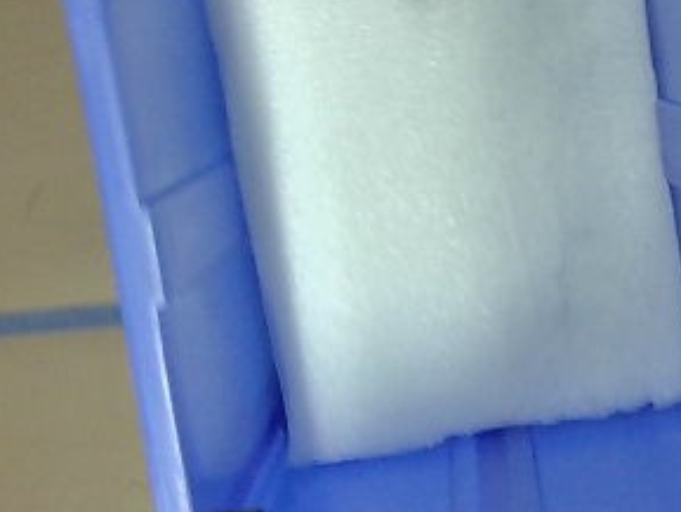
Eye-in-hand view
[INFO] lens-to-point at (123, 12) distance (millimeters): 361
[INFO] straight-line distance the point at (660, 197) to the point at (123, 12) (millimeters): 215
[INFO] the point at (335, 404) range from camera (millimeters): 457
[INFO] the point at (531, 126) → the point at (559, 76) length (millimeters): 23
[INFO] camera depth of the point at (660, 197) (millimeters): 429
